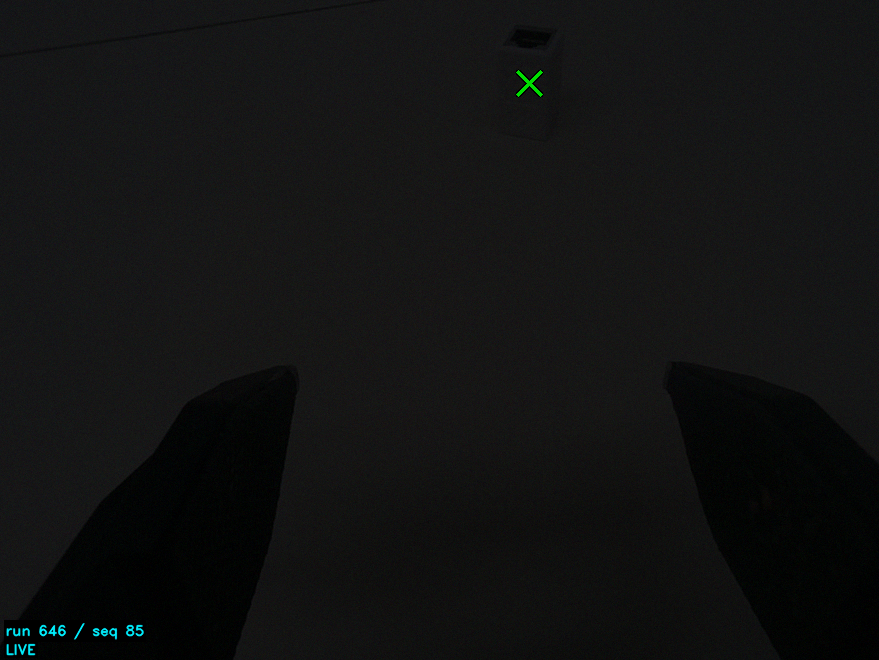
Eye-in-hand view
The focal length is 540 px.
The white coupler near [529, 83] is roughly 23 millimeters across.
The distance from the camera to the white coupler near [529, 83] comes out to 196 millimeters.
